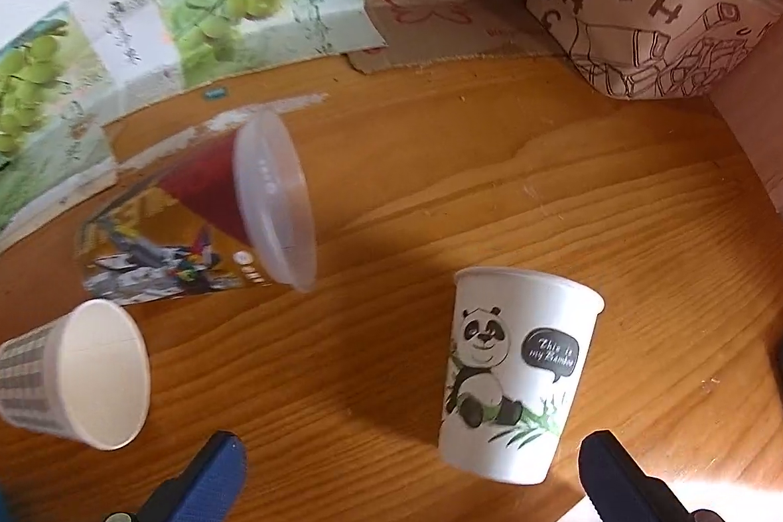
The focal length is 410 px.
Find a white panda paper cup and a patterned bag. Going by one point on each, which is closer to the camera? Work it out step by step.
White panda paper cup: at (520, 326), depth ≈ 15.5 cm
Patterned bag: at (645, 11), depth ≈ 18.8 cm
Compare the depths: 15.5 < 18.8
Closer to the camera: white panda paper cup
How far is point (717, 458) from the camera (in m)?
0.219
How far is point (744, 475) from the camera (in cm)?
21.9
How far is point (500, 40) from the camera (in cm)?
27.4
